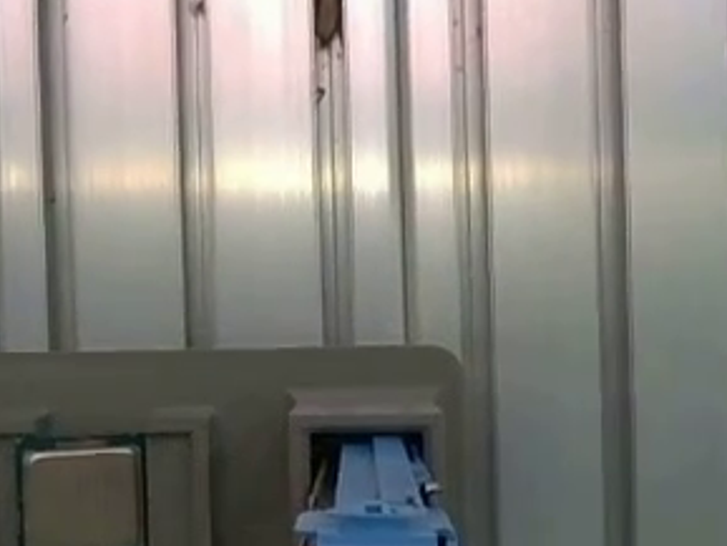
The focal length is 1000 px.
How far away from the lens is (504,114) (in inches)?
11.53

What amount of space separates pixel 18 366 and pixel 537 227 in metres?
0.153

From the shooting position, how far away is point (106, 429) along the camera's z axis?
0.277 m

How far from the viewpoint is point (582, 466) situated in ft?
0.950

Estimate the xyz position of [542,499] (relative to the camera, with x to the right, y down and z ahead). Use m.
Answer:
(0.052, 0.066, 0.289)

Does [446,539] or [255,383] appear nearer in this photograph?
[446,539]

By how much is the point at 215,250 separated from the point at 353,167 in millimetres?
47

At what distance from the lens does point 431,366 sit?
11.09 inches

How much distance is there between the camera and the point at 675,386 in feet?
0.954

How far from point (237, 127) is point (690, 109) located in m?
0.132

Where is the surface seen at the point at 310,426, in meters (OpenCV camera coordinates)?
(-0.013, 0.038, 0.245)

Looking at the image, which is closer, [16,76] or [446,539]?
[446,539]

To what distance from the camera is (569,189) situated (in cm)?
29.2

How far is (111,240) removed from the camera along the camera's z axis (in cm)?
29.0

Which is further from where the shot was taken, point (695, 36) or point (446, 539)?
point (695, 36)

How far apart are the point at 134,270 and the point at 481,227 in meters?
0.102

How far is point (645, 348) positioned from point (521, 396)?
3.9 cm

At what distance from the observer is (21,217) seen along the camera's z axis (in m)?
0.291

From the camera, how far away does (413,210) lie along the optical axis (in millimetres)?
292

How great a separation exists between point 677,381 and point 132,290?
0.161 meters

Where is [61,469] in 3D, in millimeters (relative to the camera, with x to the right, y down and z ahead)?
(-82, 54, 268)
